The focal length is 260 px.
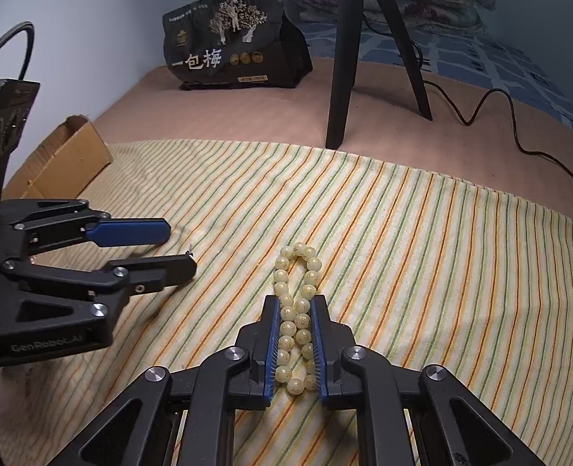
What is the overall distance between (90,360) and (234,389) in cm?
13.3

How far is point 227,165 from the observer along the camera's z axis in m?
0.207

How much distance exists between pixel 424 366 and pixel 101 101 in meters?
0.686

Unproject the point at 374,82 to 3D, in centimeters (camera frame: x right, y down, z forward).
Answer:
(11.0, -19.2, 27.8)

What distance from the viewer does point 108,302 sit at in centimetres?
8.9

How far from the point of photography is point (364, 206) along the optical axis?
15.7 cm

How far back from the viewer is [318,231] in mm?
151

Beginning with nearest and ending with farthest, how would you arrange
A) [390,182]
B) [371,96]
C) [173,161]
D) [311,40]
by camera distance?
[390,182] < [173,161] < [371,96] < [311,40]

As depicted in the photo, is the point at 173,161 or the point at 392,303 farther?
the point at 173,161

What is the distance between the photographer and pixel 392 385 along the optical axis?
0.059m

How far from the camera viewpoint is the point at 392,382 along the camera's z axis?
6.0cm

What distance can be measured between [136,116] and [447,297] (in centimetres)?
47.0

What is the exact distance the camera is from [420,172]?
16.6 cm

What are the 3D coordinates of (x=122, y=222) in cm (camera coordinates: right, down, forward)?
(-10.4, -0.7, 14.2)

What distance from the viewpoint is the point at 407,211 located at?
14.9cm

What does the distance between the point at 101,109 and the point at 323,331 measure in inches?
25.16

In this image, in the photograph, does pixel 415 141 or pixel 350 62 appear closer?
pixel 350 62
